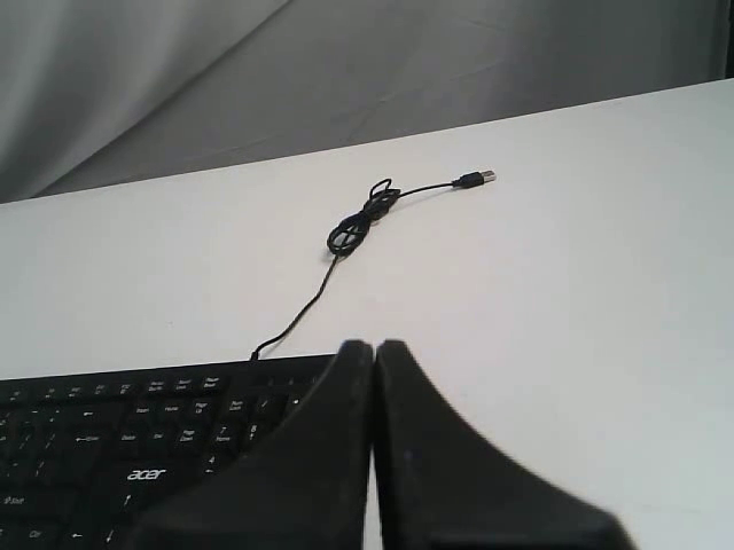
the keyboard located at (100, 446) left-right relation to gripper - left
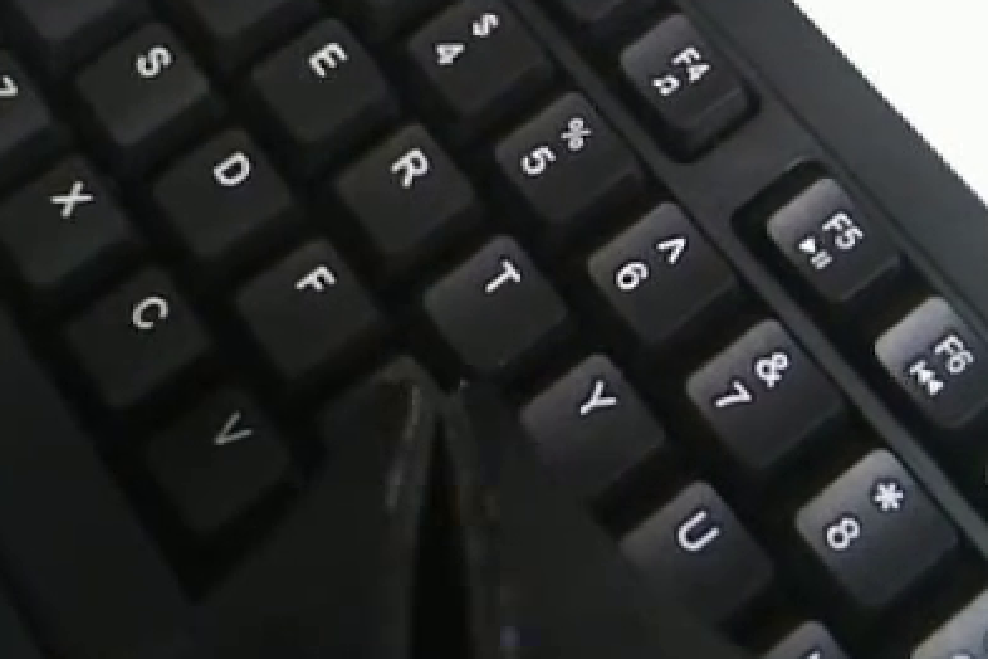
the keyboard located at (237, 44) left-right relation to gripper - left
